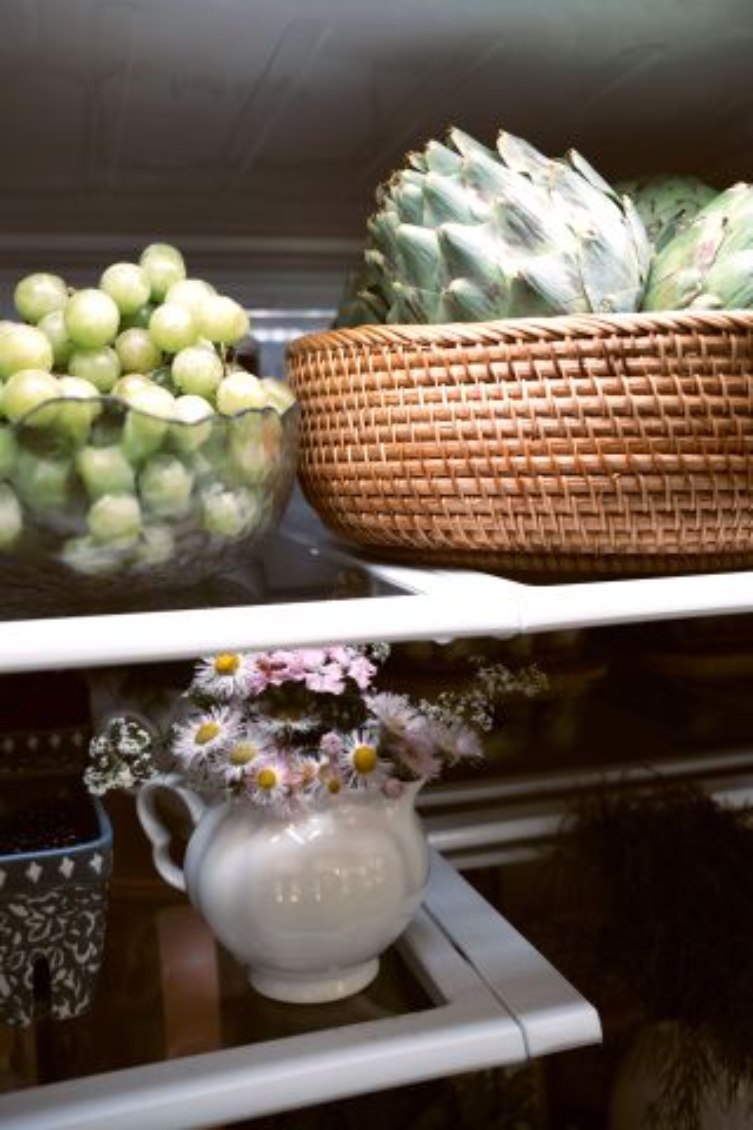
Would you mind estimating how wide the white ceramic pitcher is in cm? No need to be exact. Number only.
11
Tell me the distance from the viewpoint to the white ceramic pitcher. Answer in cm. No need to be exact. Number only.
71
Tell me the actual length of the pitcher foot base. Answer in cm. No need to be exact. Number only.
5
